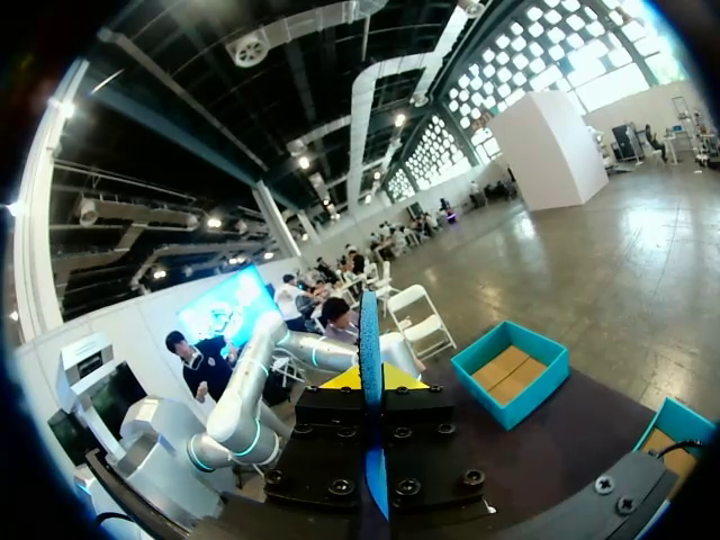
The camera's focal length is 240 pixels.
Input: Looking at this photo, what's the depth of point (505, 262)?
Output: 3.671 meters
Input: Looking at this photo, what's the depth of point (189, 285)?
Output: 3.274 meters
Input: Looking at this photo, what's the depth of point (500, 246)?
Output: 4.437 meters
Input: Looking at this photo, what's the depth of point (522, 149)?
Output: 4.536 meters
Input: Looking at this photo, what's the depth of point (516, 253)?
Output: 3.682 meters
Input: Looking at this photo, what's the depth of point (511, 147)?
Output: 4.890 meters
